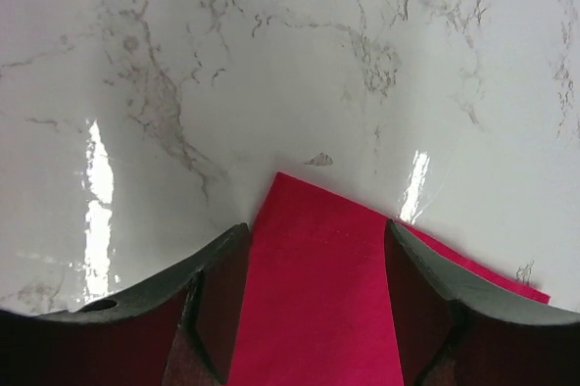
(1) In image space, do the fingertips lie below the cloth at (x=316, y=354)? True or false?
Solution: False.
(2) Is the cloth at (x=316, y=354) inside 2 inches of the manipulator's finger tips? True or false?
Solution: False.
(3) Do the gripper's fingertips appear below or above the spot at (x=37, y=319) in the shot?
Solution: Above.
